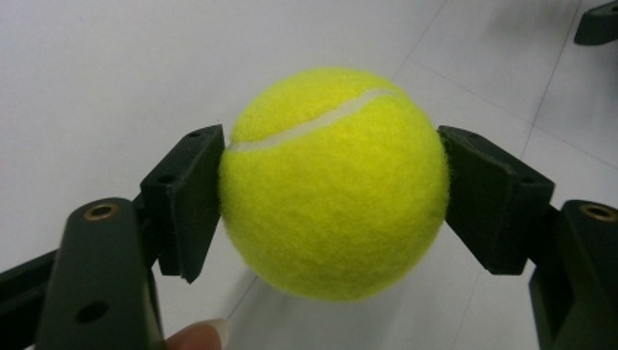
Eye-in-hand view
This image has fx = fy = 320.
How far does the yellow tennis ball at <334, 181> lie from the point of view of this shot?
[A] 3.8 in
[B] 2.4 in
Answer:
B
Tell me the distance from the viewpoint to the spot at <212, 288>.
[A] 2.7 in
[B] 5.6 in
Answer:
B
how much deeper in the frame is the spot at <247, 47> than the spot at <209, 223>
[A] 4.7 in
[B] 2.6 in
[C] 0.8 in
[D] 1.5 in
Answer:
A
Compare the spot at <47, 18> with the spot at <213, 188>: which one is closer to the camera?
[A] the spot at <213, 188>
[B] the spot at <47, 18>
Answer:
A
Which is nearest the camera out of the spot at <268, 26> and the spot at <38, 216>?
[A] the spot at <268, 26>
[B] the spot at <38, 216>
Answer:
B
The spot at <212, 288> from the yellow tennis ball at <334, 181>, distance?
[A] 1.3 in
[B] 2.4 in
[C] 4.2 in
Answer:
C
how far is the spot at <268, 26> from the spot at <47, 18> in real life
[A] 3.3 in
[B] 2.0 in
[C] 5.5 in
[D] 1.2 in
Answer:
C
